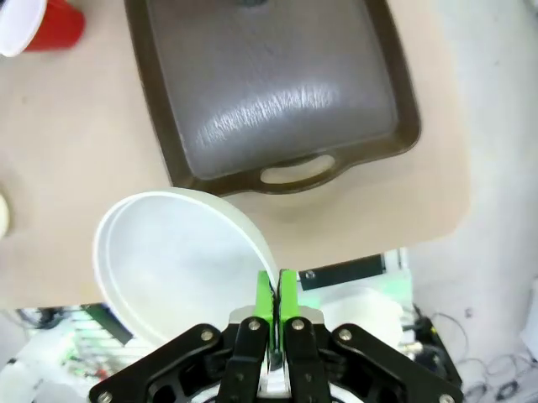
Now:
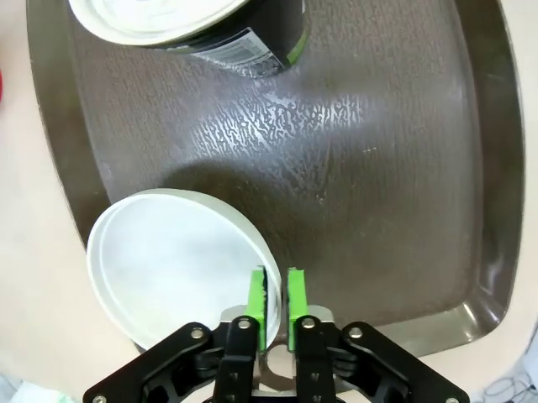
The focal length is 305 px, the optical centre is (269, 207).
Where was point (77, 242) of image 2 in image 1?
[130, 114]
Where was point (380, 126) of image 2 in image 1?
[310, 22]
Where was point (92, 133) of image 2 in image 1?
[155, 40]
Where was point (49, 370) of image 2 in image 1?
[69, 274]
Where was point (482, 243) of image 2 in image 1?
[388, 84]
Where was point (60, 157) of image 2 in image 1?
[136, 48]
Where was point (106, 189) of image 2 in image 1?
[160, 70]
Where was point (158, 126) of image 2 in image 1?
[196, 31]
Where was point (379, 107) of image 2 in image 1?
[309, 13]
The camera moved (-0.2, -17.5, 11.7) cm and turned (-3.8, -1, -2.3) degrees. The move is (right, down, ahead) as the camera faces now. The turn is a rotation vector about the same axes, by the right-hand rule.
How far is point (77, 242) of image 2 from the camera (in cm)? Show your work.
In image 1: (130, 114)
Lens distortion: too large to triangulate
Depth ≈ 21.8 cm
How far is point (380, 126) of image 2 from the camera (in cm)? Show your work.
In image 1: (310, 22)
Lens distortion: too large to triangulate
Depth ≈ 15.6 cm
